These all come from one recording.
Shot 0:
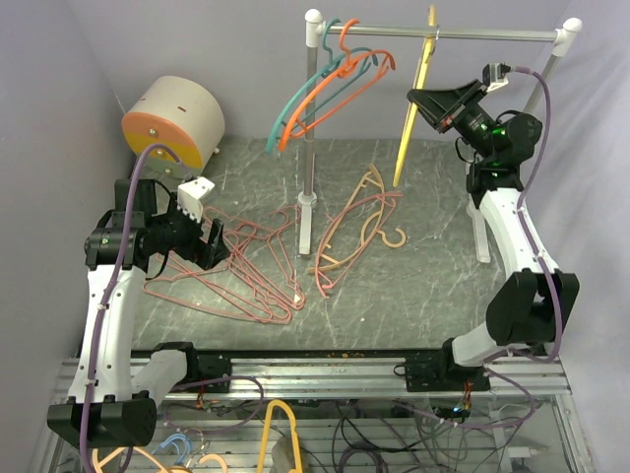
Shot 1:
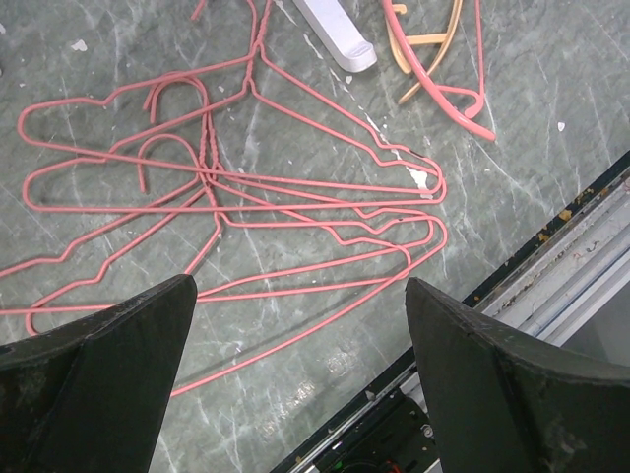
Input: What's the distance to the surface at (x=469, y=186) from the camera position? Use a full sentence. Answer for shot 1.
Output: The camera is separated from the surface at (x=469, y=186) by 40.9 centimeters.
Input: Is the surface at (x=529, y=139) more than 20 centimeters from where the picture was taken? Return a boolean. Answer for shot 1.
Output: true
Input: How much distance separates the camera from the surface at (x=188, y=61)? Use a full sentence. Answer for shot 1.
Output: The distance between the lens and the surface at (x=188, y=61) is 37.3 centimeters.
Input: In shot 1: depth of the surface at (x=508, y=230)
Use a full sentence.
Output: The surface at (x=508, y=230) lies at roughly 41.4 centimeters from the camera.
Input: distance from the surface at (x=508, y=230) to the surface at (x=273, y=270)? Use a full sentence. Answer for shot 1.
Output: A straight line from the surface at (x=508, y=230) to the surface at (x=273, y=270) would be 25.6 centimeters long.
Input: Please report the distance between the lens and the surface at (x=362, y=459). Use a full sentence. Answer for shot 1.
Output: The depth at the surface at (x=362, y=459) is 37.4 centimeters.
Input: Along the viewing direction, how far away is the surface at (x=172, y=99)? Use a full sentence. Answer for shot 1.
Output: The surface at (x=172, y=99) has a depth from the camera of 37.1 centimeters.
